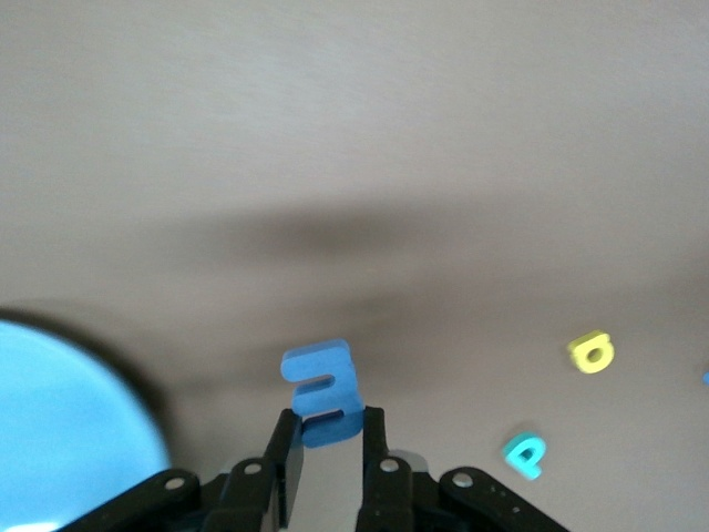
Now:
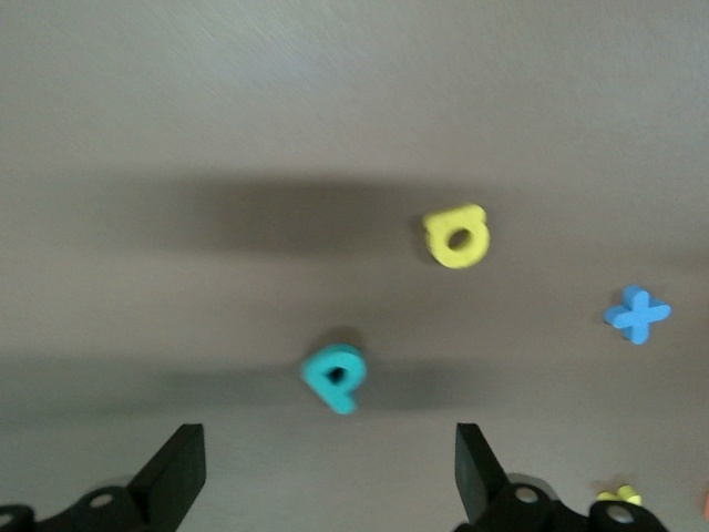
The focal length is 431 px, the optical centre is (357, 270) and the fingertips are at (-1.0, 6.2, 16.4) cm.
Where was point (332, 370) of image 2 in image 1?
[524, 451]
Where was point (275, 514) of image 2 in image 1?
out of view
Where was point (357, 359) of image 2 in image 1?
[539, 441]
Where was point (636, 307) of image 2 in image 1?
out of view
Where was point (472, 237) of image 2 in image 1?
[602, 351]
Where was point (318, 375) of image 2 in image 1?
[517, 456]
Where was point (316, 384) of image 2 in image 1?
[516, 462]
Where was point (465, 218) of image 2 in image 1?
[597, 341]
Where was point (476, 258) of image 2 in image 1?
[606, 364]
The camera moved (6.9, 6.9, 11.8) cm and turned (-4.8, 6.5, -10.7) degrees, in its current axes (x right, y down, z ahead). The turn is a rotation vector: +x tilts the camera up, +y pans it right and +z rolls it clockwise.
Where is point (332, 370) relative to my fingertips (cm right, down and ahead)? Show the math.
In image 1: (524, 451)
Lens distortion: small
Corrected for the turn = (524, 451) rotated by (4.8, -6.5, 10.7) degrees = (435, 427)
Shift in x = 435 - 332 = 103 px
Pixels from centre = 435 - 357 = 78 px
Depth = (focal length * move right - pixels from centre * move ahead) / shift = (431 * 6.9 - 78 * 11.8) / 103 = (2973.9 - 920.4) / 103 = 2053.5 / 103 = 19.9 cm
Right of the camera = (x - centre x) * depth / focal length = (332 - 357) * 19.9 / 431 = -1.2 cm
Down from the camera = (y - centre y) * depth / focal length = (370 - 270) * 19.9 / 431 = 4.6 cm
Offset = (right, down, depth) - fingertips = (-1.2, 4.6, 19.9) - (-1.0, 6.2, 16.4) = (-0.2, -1.6, 3.5) cm
Would closing now pinch that exact spot? no
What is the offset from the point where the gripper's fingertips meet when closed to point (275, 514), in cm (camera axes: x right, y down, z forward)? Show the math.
In image 1: out of view, so can't triangulate
Depth by eye: about 22.7 cm
Right of the camera: about -4.4 cm
Down from the camera: about 13.0 cm
Offset = (right, down, depth) - fingertips = (-4.4, 13.0, 22.7) - (-1.0, 6.2, 16.4) = (-3.4, 6.8, 6.3) cm
Would closing now pinch that exact spot? no
